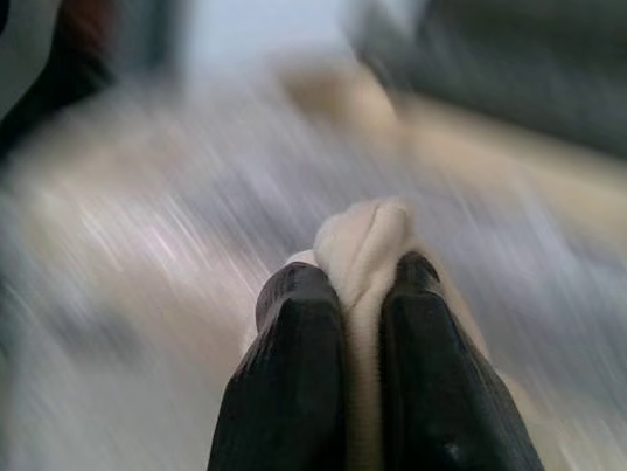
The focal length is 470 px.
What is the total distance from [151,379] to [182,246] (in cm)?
7.5

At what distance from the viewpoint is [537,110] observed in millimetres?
459

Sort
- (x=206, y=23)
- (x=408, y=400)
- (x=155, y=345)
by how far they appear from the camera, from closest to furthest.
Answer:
(x=408, y=400), (x=155, y=345), (x=206, y=23)

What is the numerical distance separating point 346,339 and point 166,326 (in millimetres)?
177

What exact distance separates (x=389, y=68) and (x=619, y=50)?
0.209 metres

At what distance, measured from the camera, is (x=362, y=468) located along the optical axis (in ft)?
0.211

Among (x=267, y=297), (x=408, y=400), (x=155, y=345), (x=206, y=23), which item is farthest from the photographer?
(x=206, y=23)

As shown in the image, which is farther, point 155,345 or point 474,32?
point 474,32

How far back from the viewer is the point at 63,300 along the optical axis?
262mm

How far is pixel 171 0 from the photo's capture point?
2.581ft

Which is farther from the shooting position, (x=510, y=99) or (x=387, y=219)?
(x=510, y=99)

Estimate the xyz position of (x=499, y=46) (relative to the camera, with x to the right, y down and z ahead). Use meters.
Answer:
(0.180, -0.184, 0.459)

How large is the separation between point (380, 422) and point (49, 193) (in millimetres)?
257

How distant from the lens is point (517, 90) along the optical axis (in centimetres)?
46.1

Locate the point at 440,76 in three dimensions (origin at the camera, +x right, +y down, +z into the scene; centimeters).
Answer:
(12.8, -16.0, 47.7)

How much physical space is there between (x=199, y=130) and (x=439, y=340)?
0.221m

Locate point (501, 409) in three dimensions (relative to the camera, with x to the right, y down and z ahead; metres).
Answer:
(0.024, 0.022, 0.059)

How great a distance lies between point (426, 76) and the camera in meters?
0.480

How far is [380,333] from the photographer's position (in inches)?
2.83

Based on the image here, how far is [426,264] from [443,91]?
43.6 cm

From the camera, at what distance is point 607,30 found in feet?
1.419

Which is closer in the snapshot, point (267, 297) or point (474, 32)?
point (267, 297)

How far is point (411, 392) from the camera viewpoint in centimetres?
5.9
